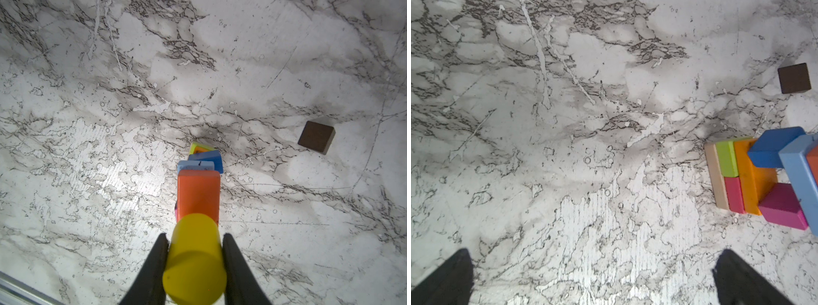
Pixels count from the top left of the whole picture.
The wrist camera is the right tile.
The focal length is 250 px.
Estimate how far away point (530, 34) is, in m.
0.207
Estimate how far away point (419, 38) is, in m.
0.181
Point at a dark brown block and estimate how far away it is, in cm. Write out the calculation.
Pixel: (793, 78)
Opposite edges: (791, 65), (797, 92)
Apparent span = √((797 − 791)² + (92 − 65)²) = 28 px
Physical span ≈ 3.1 cm
Depth = focal length × physical span ÷ apparent span = 250 × 3.1 ÷ 28 = 27.7 cm
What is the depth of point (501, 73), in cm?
19.6
